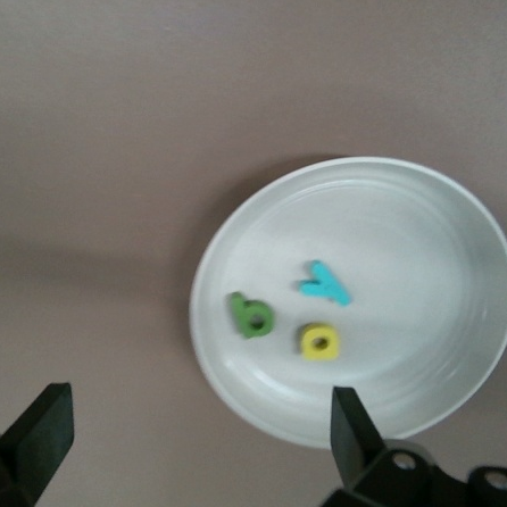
**Question:** How far apart sideways are the gripper tips and the plate at pixel (420,256), and in what direction?
**Answer:** right: 13.0 cm

**Question:** How much does the wrist need to advance for the fingertips to be even with the plate at pixel (420,256)?
**Answer:** about 11.8 cm

**Question:** For the plate at pixel (420,256), give the up-or-down offset from the gripper's boresight in the wrist image.
**Answer:** up: 3.3 cm

